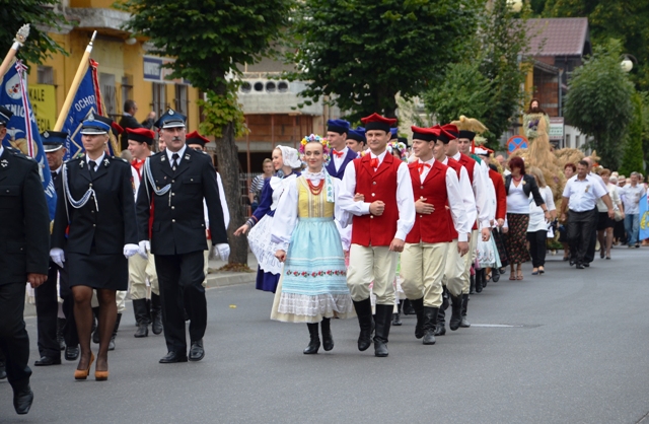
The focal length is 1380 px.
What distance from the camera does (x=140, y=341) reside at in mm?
13023

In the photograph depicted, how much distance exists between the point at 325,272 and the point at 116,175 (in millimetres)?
2113

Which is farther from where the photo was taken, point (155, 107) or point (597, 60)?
point (597, 60)

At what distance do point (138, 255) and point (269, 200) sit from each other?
6.03 ft

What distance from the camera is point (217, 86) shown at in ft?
74.7

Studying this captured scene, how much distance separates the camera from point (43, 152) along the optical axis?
11648 millimetres

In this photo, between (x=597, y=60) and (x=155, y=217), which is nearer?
(x=155, y=217)

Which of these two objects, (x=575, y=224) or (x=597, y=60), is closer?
(x=575, y=224)

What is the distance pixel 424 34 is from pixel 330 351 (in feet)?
52.3

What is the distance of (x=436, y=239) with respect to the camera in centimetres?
1229

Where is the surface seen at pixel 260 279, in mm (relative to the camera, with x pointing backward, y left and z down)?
(-15531, 723, 757)

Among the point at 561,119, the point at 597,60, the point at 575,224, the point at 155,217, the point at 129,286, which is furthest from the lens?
the point at 597,60

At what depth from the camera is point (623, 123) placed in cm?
5981

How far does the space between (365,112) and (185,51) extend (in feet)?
22.2

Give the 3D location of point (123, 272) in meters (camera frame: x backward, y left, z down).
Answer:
(-10.18, 1.48, 0.44)

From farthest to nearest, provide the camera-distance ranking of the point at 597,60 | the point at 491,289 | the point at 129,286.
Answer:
the point at 597,60, the point at 491,289, the point at 129,286

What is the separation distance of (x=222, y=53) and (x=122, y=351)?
1064cm

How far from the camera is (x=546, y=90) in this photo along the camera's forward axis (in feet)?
250

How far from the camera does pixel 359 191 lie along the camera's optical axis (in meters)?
11.6

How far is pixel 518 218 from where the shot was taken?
21.8 meters

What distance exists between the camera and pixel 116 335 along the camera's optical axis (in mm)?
13086

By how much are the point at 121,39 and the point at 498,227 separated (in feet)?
37.9

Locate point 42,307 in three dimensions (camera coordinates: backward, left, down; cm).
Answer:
(-1129, 231, 78)
